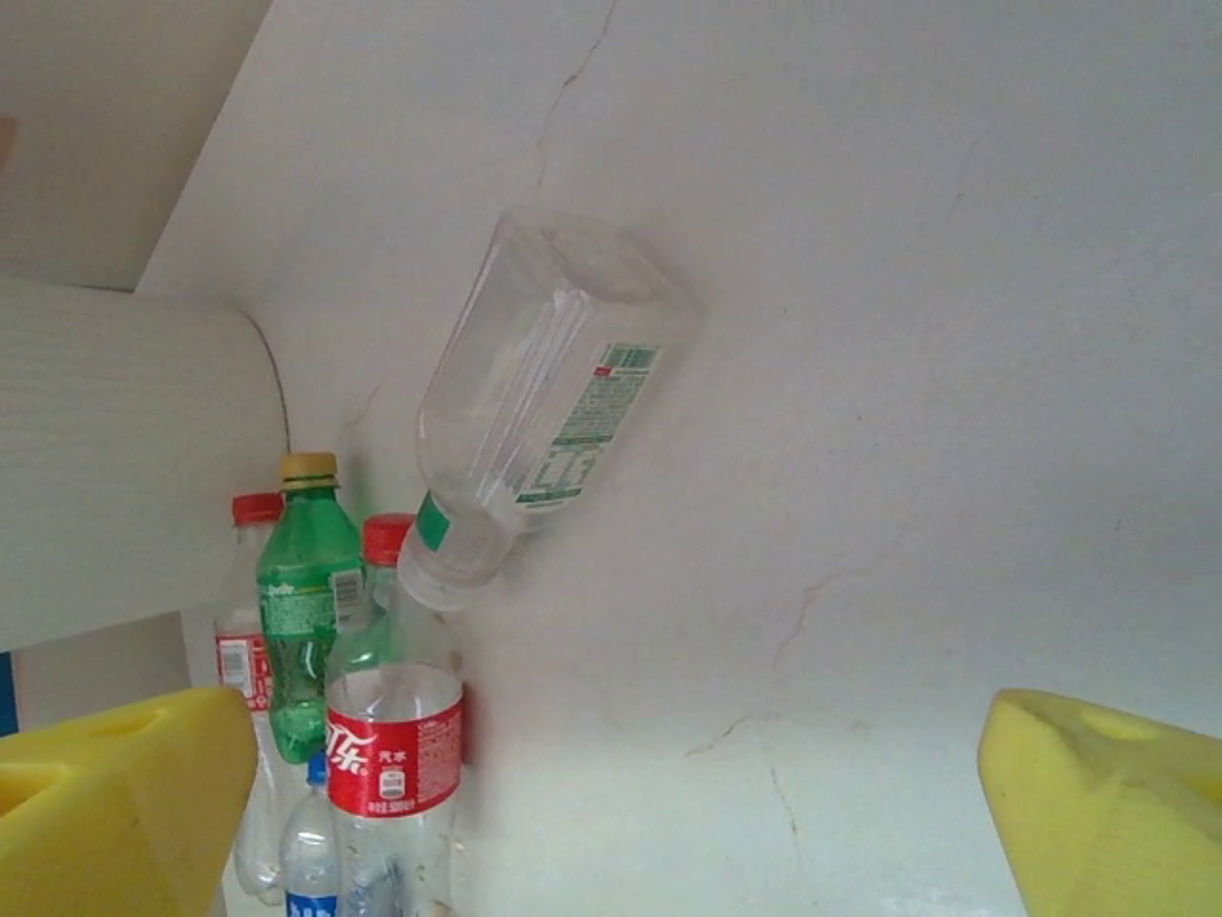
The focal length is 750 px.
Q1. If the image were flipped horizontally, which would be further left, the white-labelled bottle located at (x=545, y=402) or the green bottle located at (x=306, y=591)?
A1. The white-labelled bottle.

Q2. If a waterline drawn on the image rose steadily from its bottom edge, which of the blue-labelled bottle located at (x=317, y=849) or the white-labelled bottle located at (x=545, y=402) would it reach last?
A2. The white-labelled bottle.

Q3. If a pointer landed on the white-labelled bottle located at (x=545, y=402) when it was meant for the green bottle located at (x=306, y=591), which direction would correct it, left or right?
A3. Left.

